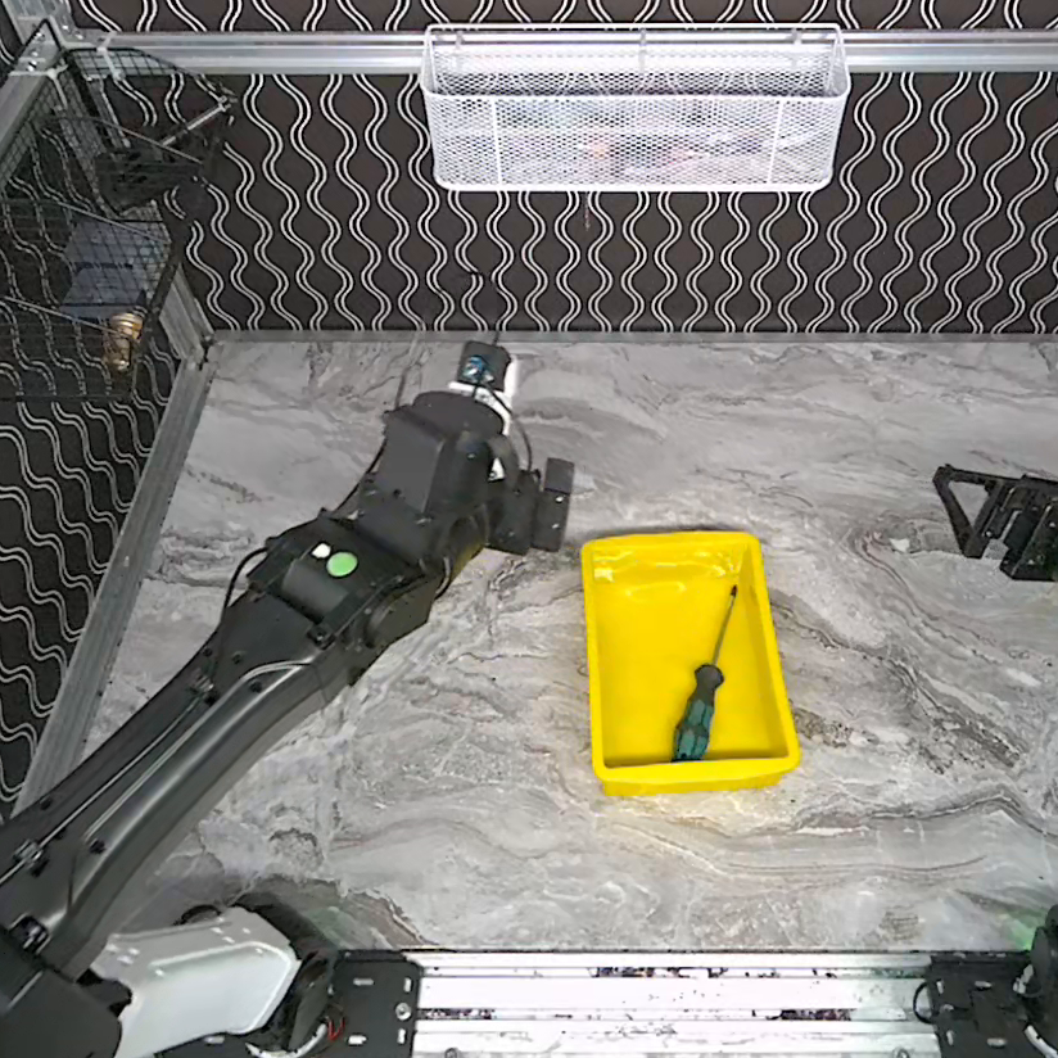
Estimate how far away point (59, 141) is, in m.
0.990
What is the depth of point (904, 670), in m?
0.949
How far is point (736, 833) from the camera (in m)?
0.852
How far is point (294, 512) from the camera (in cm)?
106.7
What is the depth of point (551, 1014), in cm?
77.3
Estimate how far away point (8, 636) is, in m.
0.884
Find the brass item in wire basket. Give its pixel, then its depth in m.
(118, 338), 0.836 m
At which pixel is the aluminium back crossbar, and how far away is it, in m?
(80, 48), 0.929 m
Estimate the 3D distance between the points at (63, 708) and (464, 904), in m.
0.477
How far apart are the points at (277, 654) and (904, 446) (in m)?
0.834
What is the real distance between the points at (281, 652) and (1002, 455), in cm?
88.9
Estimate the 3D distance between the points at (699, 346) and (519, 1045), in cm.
79.0
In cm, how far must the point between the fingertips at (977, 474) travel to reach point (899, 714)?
27.6
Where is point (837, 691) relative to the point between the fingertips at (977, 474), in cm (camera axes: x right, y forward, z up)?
-7.5, 15.5, -21.7
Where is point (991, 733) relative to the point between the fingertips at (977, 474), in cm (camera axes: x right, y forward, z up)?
6.5, 13.0, -25.0
